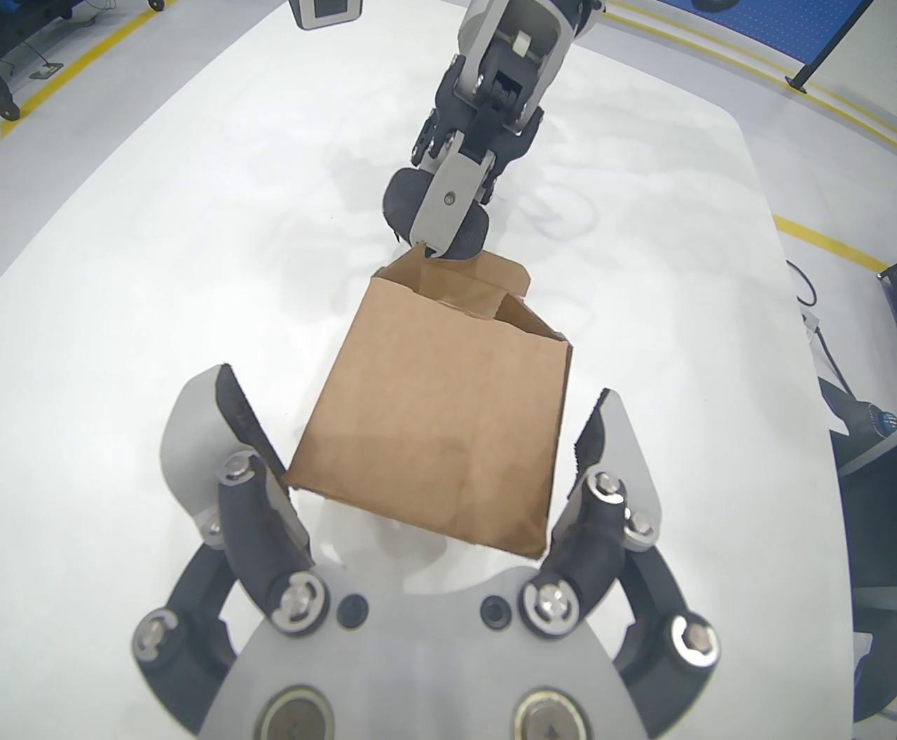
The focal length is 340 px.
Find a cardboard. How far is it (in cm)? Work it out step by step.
Position in the image: (434, 425)
Edge pixels: (339, 353), (560, 423)
Span in the image = √((560 - 339)² + (423 - 353)²) = 232 px
True span ≈ 7.9 cm
Depth = focal length × true span / span in the image = 340 × 7.9 / 232 = 11.6 cm
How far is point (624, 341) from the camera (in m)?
0.24
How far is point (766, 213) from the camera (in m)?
0.34
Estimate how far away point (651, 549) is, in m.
0.08
